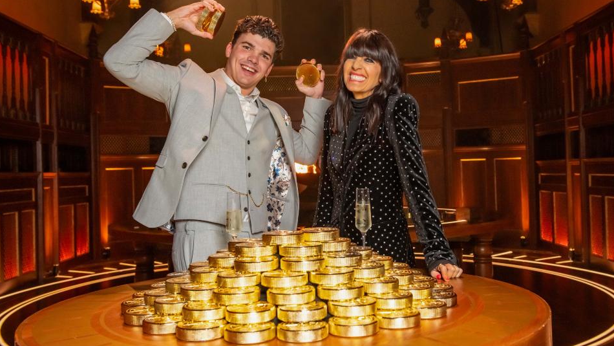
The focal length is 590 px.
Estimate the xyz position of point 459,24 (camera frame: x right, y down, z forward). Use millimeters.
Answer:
(2323, -2259, 8943)

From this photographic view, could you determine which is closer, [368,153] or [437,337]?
[437,337]

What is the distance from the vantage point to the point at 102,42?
886 cm

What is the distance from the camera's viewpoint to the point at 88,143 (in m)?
8.16

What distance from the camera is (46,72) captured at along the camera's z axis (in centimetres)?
690

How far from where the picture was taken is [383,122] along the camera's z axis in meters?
1.98

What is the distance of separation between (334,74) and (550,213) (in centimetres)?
363

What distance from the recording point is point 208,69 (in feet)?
30.1

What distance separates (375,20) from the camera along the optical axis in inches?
374

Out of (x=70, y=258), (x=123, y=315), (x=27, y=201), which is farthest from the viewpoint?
(x=70, y=258)

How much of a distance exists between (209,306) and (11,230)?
17.7 ft

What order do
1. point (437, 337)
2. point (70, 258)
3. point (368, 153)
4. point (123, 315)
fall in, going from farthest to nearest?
point (70, 258) → point (368, 153) → point (123, 315) → point (437, 337)

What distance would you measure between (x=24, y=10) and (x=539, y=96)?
6.67 m

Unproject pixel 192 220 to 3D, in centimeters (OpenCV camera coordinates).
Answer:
(-40, 17, 207)

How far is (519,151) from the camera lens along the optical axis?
8429mm

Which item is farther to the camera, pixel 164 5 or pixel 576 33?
pixel 164 5

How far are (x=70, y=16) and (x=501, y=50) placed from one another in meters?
6.32

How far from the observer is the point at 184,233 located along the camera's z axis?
82.2 inches

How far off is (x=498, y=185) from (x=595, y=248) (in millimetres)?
2111

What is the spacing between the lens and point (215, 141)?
215 cm

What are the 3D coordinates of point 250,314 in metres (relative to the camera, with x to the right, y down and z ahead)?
(-0.11, 0.29, 1.19)

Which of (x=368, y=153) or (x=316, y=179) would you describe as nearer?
(x=368, y=153)

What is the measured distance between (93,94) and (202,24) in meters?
6.76
